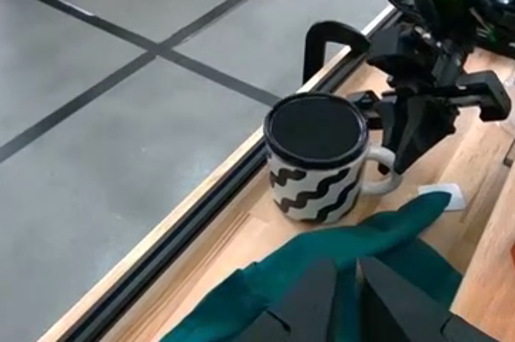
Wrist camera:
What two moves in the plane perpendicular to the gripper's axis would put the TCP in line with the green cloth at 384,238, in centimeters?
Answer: It's 5.7 cm right and 12.3 cm down.
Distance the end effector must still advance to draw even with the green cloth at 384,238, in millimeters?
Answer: I'd say 289 mm.
